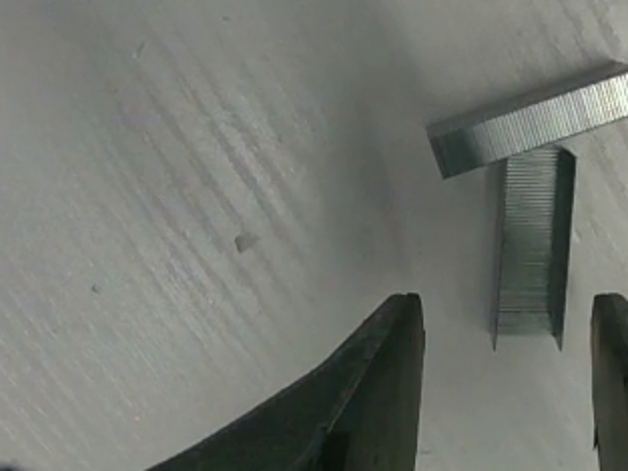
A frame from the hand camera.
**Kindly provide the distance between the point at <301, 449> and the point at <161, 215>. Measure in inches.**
They're about 3.3 inches apart.

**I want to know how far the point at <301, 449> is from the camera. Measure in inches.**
Roughly 3.4 inches.

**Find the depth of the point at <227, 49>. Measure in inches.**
Roughly 6.0 inches from the viewpoint.

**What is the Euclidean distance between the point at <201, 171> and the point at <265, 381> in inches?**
Best guess: 1.6 inches.

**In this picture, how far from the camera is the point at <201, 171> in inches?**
Maybe 6.3 inches.

